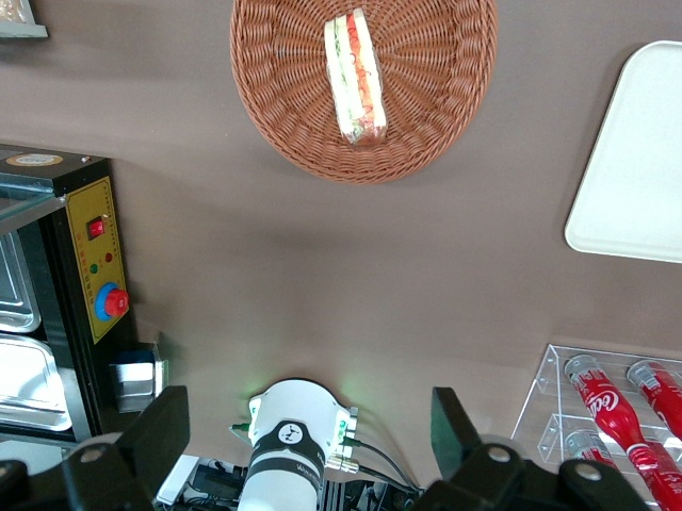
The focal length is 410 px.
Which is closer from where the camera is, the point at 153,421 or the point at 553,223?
the point at 153,421

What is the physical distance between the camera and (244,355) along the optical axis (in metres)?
0.731

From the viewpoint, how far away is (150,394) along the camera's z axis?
2.328 ft

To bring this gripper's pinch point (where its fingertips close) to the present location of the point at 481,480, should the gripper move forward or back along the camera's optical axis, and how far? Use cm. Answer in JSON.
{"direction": "back", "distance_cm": 6.9}

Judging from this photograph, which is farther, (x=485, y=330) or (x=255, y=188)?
(x=485, y=330)

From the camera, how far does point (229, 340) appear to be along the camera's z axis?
28.30 inches

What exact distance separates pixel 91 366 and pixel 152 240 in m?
0.207

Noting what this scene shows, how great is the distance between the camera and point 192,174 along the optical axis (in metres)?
0.588

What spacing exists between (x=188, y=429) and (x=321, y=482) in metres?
0.565

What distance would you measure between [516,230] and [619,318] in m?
0.231

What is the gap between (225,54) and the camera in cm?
51.4

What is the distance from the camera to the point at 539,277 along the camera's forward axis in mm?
615

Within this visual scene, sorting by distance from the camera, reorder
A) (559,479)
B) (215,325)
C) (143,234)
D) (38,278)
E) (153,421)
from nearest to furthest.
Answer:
(559,479) → (153,421) → (38,278) → (143,234) → (215,325)

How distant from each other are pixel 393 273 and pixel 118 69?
46.5 cm

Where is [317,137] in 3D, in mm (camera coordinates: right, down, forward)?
(-35, -160, 537)

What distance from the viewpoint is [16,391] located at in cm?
67.8

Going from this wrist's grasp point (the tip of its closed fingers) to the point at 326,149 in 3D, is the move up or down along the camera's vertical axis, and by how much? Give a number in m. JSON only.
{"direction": "up", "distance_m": 0.197}

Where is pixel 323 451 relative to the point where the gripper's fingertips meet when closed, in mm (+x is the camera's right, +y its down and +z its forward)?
(-21, 254, 498)

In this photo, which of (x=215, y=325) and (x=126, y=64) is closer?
(x=126, y=64)

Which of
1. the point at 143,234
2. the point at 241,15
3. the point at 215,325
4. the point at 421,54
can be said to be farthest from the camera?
the point at 215,325

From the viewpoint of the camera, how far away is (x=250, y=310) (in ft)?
2.249

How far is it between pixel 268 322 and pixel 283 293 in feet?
0.215

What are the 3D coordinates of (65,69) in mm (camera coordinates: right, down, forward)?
(-364, -251, 537)

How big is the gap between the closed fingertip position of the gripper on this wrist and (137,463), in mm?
67

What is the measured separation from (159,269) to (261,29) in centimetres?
39.5

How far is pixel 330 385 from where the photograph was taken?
2.451 ft

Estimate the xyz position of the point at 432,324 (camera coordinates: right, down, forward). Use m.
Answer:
(0.143, 0.102, 0.669)
